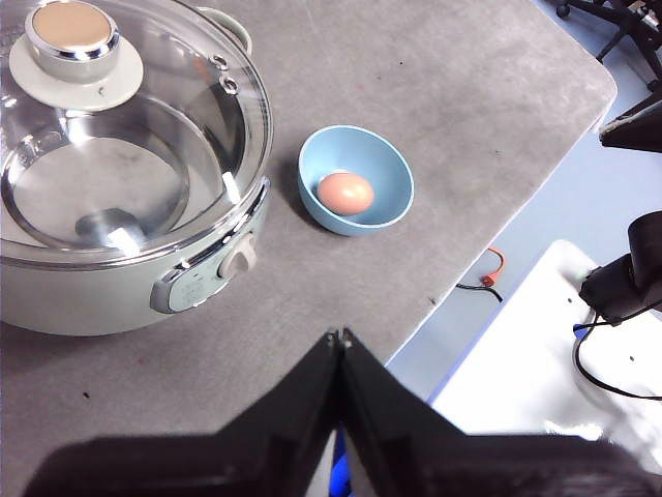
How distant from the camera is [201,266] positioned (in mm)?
304

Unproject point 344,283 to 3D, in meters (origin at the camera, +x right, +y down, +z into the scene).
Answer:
(0.006, 0.033, 0.461)

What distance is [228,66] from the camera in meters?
0.37

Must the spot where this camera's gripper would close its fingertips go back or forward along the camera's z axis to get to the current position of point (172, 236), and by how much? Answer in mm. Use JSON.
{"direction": "forward", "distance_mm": 148}

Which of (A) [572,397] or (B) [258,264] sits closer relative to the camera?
(B) [258,264]

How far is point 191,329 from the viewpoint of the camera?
395 millimetres

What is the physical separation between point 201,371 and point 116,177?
6.72 inches

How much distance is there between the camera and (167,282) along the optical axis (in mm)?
298

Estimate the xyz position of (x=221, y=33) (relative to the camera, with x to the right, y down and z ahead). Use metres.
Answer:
(-0.093, -0.172, 0.377)

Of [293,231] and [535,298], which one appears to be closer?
[293,231]

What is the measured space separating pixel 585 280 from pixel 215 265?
44.6cm

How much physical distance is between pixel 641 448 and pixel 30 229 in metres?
0.60

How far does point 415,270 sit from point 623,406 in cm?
27.1

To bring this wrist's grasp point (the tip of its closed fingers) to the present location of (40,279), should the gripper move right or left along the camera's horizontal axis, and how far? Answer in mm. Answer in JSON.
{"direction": "left", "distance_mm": 165}

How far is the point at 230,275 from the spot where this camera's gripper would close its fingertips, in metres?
0.23

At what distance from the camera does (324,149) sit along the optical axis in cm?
47.9

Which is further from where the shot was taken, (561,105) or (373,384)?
(561,105)

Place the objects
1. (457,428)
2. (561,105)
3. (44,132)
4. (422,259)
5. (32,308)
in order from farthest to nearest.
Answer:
1. (561,105)
2. (422,259)
3. (44,132)
4. (32,308)
5. (457,428)

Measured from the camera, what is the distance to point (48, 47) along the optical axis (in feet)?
0.82

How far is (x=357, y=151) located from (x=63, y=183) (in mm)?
269

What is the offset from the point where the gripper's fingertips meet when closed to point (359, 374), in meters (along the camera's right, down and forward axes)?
(0.005, 0.000, -0.031)

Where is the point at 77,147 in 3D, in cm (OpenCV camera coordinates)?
(-20.4, -7.9, 36.8)

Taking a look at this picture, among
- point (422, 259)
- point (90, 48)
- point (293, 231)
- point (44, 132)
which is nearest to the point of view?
point (90, 48)

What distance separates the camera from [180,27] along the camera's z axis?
36.8cm

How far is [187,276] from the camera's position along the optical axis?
0.31 meters

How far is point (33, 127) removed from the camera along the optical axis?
36.6 cm

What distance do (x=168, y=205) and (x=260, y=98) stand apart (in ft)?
0.39
